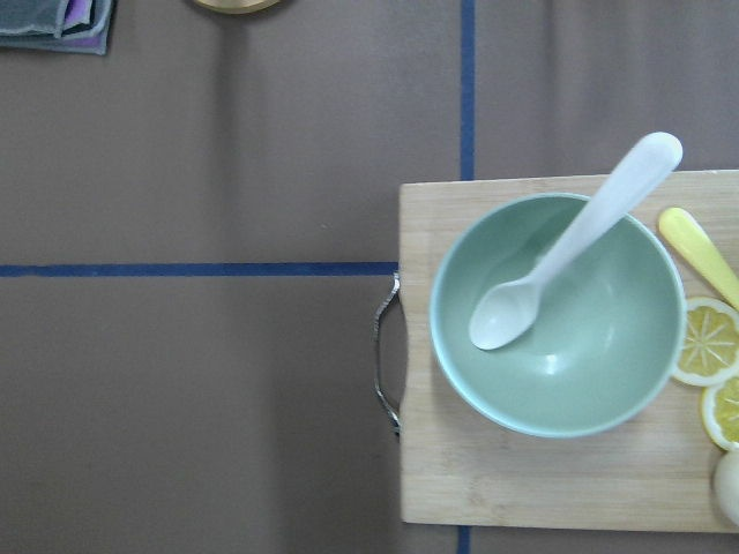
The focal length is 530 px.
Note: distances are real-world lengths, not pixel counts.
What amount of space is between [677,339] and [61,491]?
442mm

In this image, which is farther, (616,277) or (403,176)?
(403,176)

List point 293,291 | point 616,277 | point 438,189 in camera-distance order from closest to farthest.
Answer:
point 616,277 → point 438,189 → point 293,291

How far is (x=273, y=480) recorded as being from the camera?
39.1 cm

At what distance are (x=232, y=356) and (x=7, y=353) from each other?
18.5 cm

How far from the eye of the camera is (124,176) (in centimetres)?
41.2

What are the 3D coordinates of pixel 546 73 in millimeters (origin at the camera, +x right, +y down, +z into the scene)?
(123, -142, 374)

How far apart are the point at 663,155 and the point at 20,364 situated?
46.3 centimetres

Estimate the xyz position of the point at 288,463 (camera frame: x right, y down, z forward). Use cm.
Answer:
(-6.0, 13.7, 39.0)

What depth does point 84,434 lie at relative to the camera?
1.345 ft

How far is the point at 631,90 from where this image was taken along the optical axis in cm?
36.7

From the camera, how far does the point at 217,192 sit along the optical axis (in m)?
0.402

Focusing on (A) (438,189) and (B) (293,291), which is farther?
(B) (293,291)

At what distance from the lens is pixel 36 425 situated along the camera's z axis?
415 mm

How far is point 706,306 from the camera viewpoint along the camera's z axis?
34.3cm

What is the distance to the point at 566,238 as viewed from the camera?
298 millimetres

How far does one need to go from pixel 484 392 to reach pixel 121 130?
1.088 feet

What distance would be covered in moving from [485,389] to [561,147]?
0.585 feet

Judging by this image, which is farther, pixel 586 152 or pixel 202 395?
pixel 202 395

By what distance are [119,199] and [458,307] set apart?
0.273 m

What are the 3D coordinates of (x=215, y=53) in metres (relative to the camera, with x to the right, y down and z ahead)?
(-0.118, -0.169, 0.406)

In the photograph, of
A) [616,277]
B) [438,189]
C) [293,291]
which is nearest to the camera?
[616,277]

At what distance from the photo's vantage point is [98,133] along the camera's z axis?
1.363 ft
